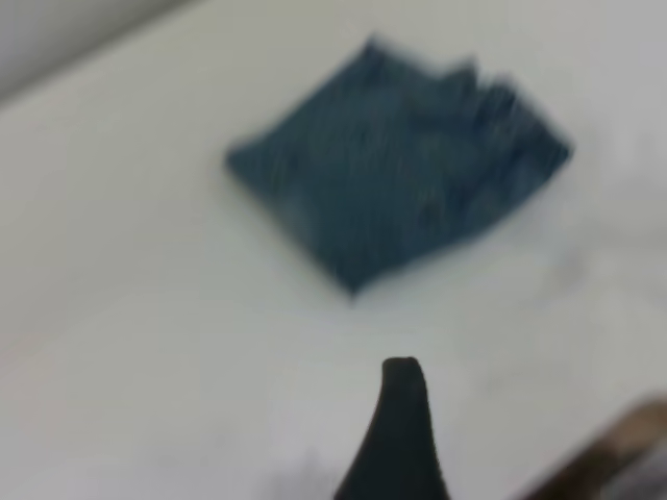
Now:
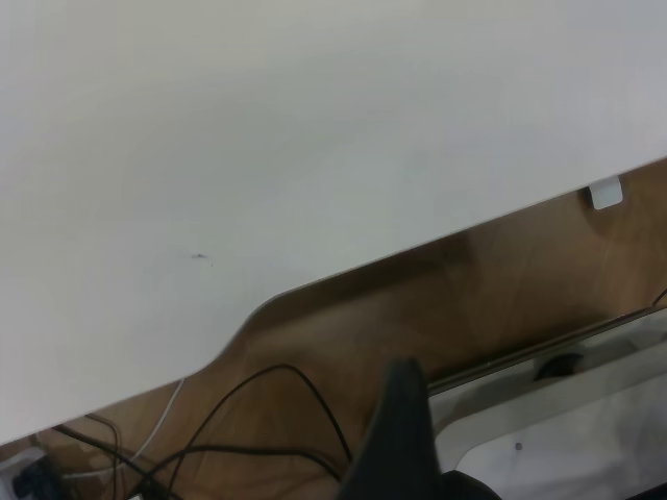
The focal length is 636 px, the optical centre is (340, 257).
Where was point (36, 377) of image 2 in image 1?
out of view
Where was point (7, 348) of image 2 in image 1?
out of view
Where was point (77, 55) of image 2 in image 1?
out of view
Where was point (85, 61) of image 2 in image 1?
out of view
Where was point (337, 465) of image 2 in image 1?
out of view
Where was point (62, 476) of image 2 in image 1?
out of view
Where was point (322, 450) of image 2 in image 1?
out of view
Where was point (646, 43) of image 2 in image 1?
[538, 415]
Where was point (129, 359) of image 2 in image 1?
out of view
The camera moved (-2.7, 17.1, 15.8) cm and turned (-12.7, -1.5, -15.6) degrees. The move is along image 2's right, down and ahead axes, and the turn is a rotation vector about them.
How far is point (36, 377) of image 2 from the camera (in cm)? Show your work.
Same point in image 1: out of view, so can't triangulate
Depth ≈ 31.8 cm
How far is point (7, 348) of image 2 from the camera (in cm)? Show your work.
Same point in image 1: out of view, so can't triangulate
Depth ≈ 31.4 cm
